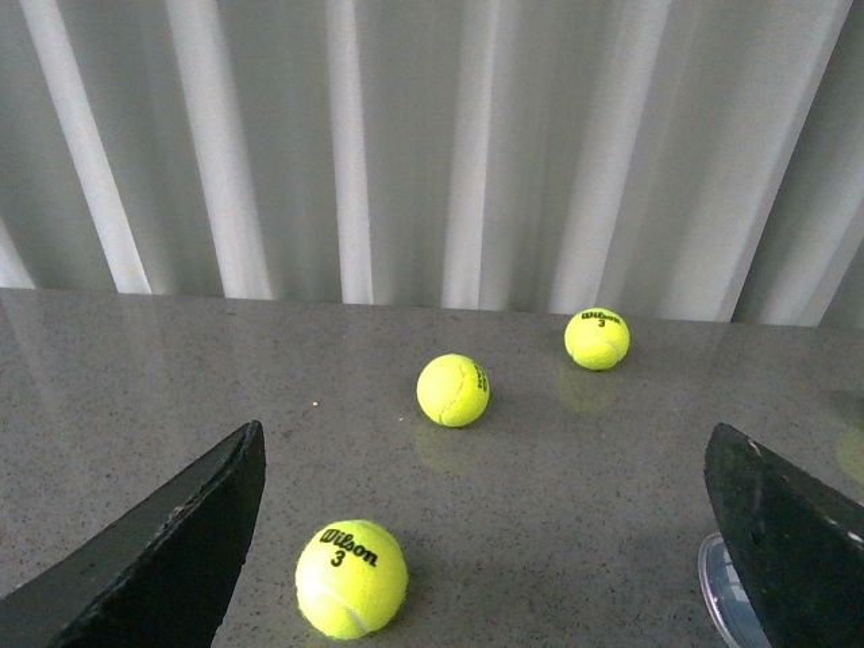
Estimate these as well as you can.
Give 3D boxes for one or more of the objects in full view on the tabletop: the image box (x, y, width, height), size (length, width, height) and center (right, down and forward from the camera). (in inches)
- yellow tennis ball: [296, 520, 112, 120], [2.5, 2.0, 2.4], [-1.9, 6.4, 12.9] in

